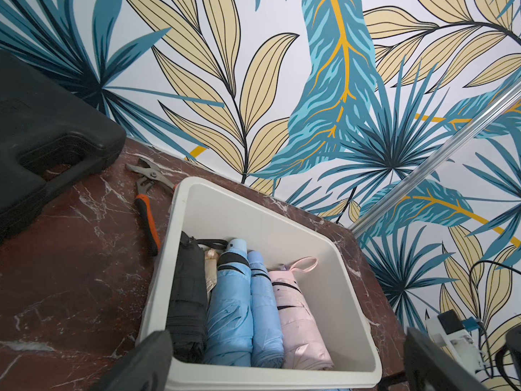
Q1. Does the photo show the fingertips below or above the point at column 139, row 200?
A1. below

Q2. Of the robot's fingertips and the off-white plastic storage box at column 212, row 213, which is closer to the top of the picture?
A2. the off-white plastic storage box at column 212, row 213

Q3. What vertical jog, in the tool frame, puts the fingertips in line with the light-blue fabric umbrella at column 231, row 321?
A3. down 0.151 m

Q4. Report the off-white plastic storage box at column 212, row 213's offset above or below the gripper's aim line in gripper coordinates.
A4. down 0.079 m

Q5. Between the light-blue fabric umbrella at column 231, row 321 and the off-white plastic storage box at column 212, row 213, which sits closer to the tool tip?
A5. light-blue fabric umbrella

